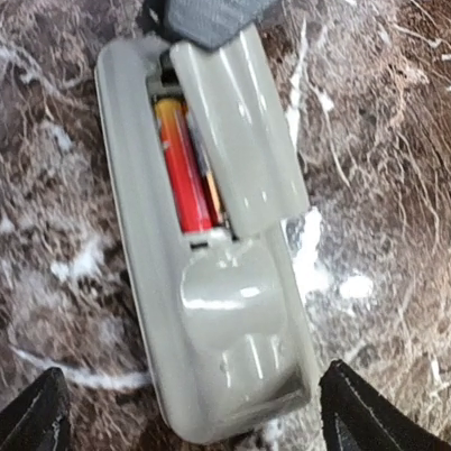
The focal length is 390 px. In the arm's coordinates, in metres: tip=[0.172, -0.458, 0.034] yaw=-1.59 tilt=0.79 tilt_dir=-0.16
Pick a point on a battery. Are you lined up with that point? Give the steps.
Battery: pixel (193, 214)
Where the gripper would land if lowered straight down: (196, 387)
Error right in the image ≈ -0.001 m
Error up in the image ≈ 0.047 m
Image right, in the arm's axes = (cos(yaw), sin(yaw)) = (cos(-1.59), sin(-1.59)) = (-0.019, -1.000)
Image up, in the arm's axes = (-sin(yaw), cos(yaw)) = (1.000, -0.019)
Move = error right × image right + error up × image up = -0.001 × (-0.019, -1.000) + 0.047 × (1.000, -0.019) = (0.047, 0.000) m
Goal = tip + move = (0.172, -0.458) + (0.047, 0.000) = (0.219, -0.458) m
Length of the move = √(0.047² + 0.000²) = 0.047 m
Lined up (within 0.02 m)? 0.047 ≥ 0.02, so no
